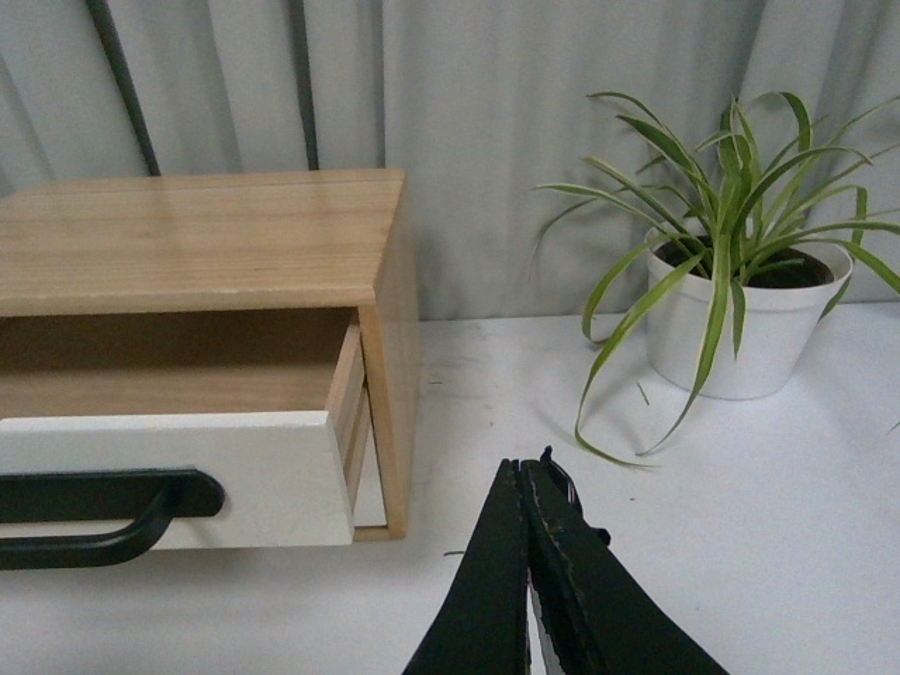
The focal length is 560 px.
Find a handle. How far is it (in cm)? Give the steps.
Position in the image: (179, 491)
Edge pixels: (109, 473), (112, 563)
Size in pixels = √((112 - 109)² + (563 - 473)²) = 90 px
Actual size ≈ 3.8 cm
Distance from the camera = focal length · actual size / size in pixels = 560 · 3.8 / 90 = 23.6 cm
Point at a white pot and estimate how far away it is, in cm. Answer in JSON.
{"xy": [782, 315], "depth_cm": 48.8}
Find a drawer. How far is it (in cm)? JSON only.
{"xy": [251, 400], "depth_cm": 35.7}
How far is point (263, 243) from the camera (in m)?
0.369
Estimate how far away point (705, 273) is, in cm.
54.3
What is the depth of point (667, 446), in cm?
50.4
